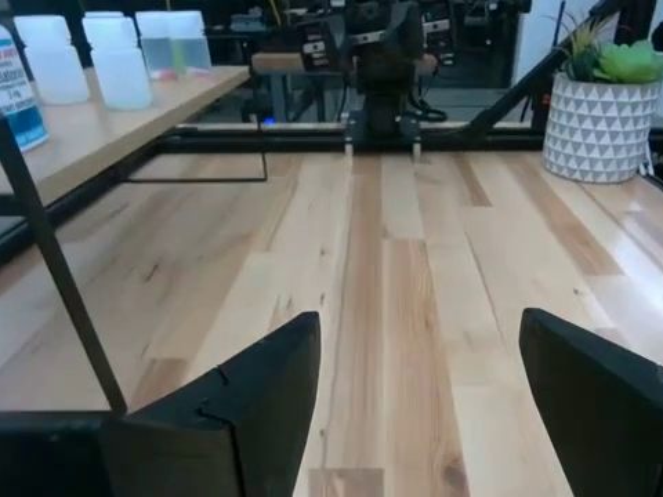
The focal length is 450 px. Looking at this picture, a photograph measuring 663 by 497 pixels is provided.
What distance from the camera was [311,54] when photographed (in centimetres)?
54.4

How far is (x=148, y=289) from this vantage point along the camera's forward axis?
1.335 ft

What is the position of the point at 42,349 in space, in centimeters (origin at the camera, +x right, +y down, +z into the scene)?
(-20.8, 7.3, 34.3)

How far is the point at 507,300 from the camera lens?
14.03 inches

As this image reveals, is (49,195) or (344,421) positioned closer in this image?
(49,195)

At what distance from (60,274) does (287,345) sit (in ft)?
0.625

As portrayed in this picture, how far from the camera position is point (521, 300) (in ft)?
1.164

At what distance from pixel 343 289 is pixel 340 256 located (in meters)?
0.058

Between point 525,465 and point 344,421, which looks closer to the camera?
point 525,465

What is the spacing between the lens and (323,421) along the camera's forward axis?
266mm

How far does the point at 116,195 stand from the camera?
1.992 ft

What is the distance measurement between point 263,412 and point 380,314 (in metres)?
0.290

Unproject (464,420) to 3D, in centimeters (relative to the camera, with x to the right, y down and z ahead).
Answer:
(7.9, 10.2, 25.7)

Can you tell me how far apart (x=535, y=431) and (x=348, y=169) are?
47.4 centimetres

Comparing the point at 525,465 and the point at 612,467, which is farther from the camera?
the point at 525,465

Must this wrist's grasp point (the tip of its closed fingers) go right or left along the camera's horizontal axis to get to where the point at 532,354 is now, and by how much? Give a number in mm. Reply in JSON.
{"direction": "right", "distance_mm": 23}

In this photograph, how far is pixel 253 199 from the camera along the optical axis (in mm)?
572

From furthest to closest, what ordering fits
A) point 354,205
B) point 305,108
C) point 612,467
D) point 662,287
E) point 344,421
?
1. point 305,108
2. point 354,205
3. point 662,287
4. point 344,421
5. point 612,467

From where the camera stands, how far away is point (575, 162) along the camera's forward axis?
1.880ft

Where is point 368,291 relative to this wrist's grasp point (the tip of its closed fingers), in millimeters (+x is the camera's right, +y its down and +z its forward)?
(10, 17, 273)

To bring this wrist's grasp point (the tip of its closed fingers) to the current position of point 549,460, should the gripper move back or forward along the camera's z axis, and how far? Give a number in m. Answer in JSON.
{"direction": "forward", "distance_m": 0.121}

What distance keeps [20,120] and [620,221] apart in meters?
0.531

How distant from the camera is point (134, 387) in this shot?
30.3 centimetres

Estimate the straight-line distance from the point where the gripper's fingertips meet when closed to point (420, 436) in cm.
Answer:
17.1

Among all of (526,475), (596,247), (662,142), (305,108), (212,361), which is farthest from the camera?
(305,108)

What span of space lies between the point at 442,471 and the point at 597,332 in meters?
0.172

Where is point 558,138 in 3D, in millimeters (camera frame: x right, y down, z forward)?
(313, -152, 586)
